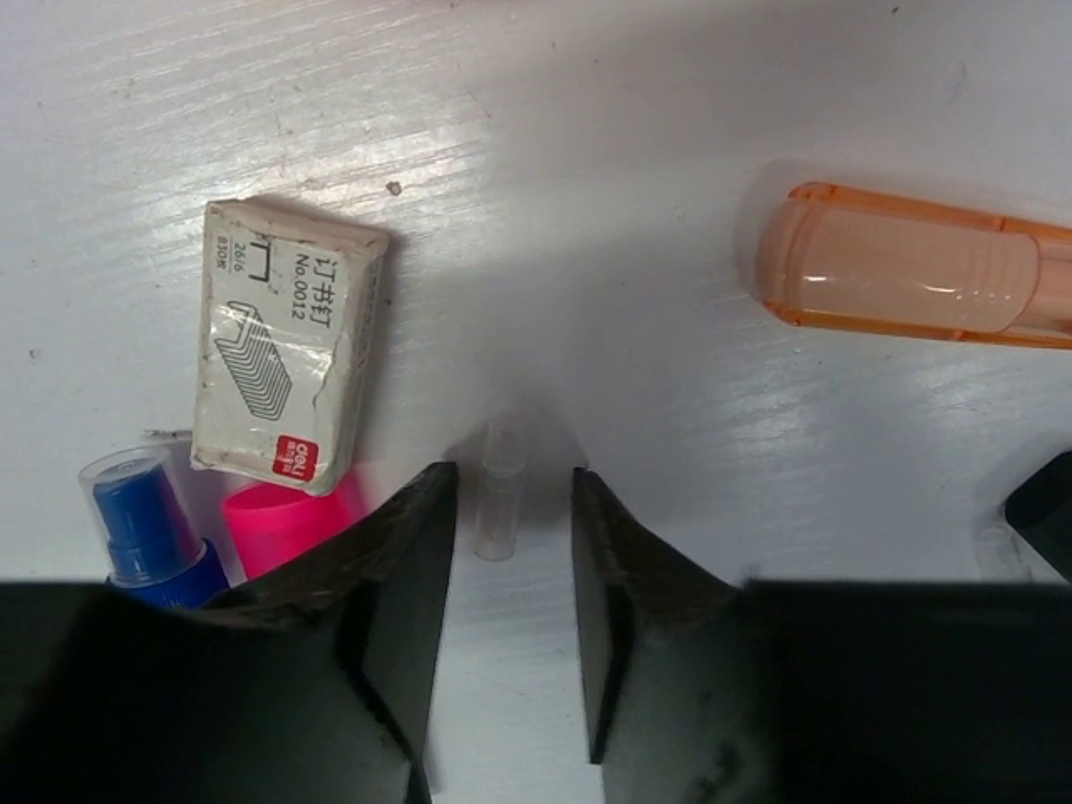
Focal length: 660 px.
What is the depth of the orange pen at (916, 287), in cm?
12.5
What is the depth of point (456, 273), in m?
0.14
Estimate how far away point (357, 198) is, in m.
0.13
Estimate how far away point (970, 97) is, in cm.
12.3
